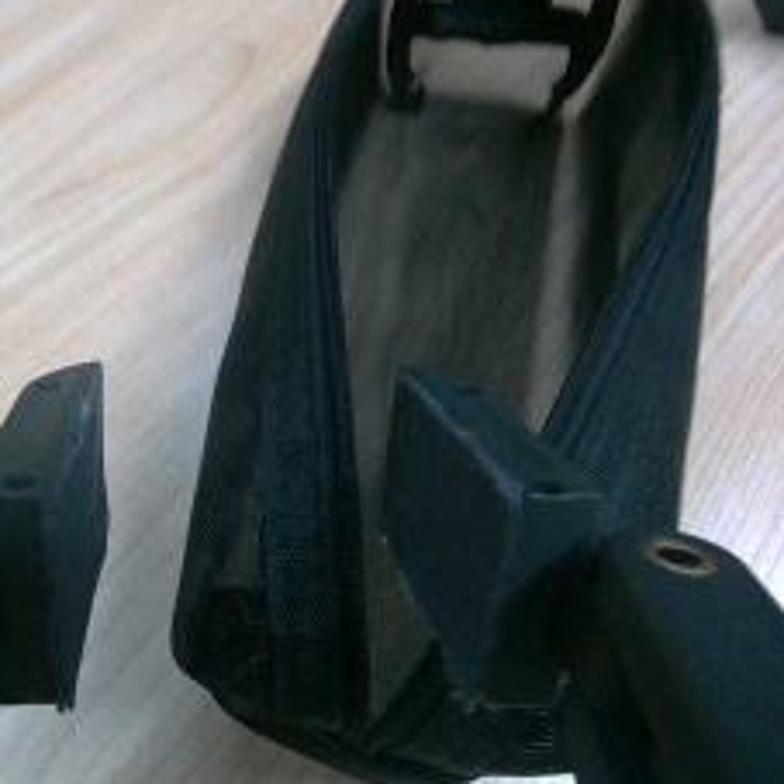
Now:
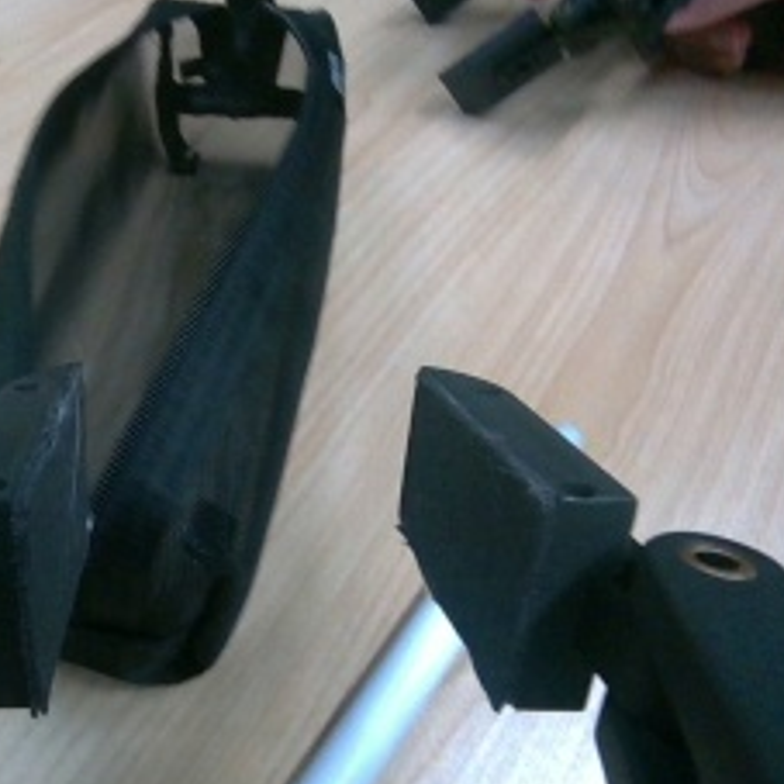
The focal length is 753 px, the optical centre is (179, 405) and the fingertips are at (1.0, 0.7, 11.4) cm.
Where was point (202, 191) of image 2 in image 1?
[431, 135]
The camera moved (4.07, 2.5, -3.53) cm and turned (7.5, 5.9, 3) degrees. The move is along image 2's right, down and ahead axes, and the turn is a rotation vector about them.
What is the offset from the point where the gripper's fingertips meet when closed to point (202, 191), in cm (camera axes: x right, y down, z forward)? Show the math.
Match in image 1: (431, 135)
Lens distortion: small
With the camera's turn undone = (431, 135) rotated by (-7.5, -5.9, -3) degrees = (329, 238)
Disparity in x = 329 − 202 = 127 px
Pixels from centre = 329 − 179 = 150 px
Depth = (focal length × move right − pixels from centre × move ahead) ÷ disparity = (753 × 4.07 − 150 × (-3.53)) ÷ 127 = (3064.71 − (-529.5)) ÷ 127 = 3594.21 ÷ 127 = 28.3 cm
Right of the camera = (x − centre x) × depth ÷ focal length = (202 − 179) × 28.3 ÷ 753 = 0.9 cm
Down from the camera = (y − centre y) × depth ÷ focal length = (191 − 405) × 28.3 ÷ 753 = -8.0 cm
From the fingertips = (right, down, depth) − fingertips = (0.9, -8.0, 28.3) − (1.0, 0.7, 11.4) = (-0.1, -8.7, 16.9) cm
Would closing now pinch that exact spot? no
